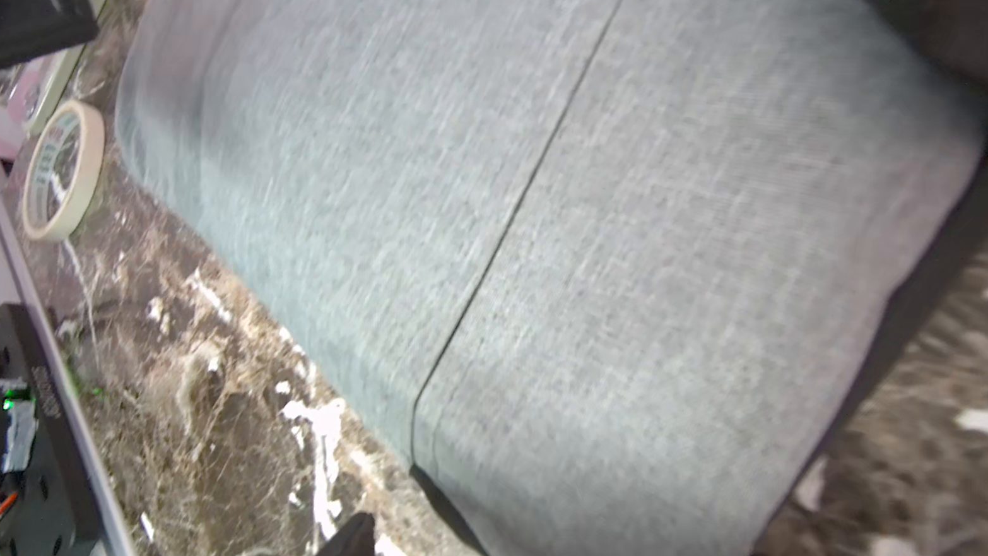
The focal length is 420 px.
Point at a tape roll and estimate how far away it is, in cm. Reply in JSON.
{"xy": [62, 170], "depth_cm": 30.0}
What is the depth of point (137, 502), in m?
0.206
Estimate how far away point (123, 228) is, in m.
0.253
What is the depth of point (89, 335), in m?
0.253
